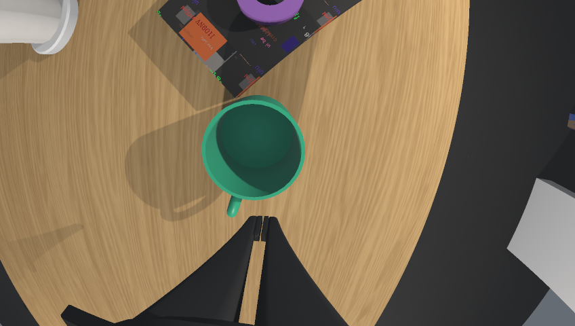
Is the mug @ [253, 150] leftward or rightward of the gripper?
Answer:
Left.
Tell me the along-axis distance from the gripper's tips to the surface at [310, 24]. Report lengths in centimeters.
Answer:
12.2 cm.
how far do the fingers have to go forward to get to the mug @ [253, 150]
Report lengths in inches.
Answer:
5.8 in.
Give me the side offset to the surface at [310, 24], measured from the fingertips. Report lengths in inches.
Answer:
Right: 1.3 in.
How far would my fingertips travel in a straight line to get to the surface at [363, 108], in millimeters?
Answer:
193 mm.
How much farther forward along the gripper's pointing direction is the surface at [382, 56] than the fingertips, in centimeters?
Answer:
16.1 cm.
